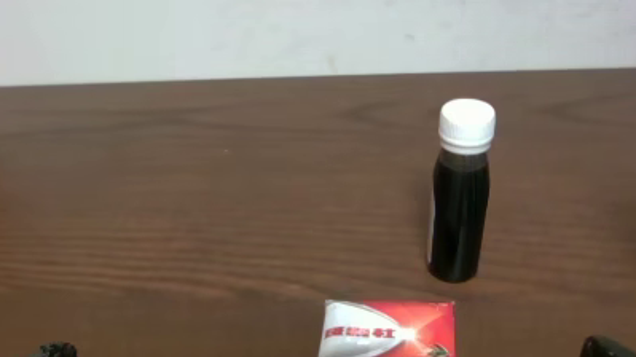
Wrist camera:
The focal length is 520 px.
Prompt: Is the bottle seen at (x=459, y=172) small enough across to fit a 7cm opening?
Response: Yes

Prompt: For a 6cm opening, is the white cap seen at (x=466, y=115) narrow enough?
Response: Yes

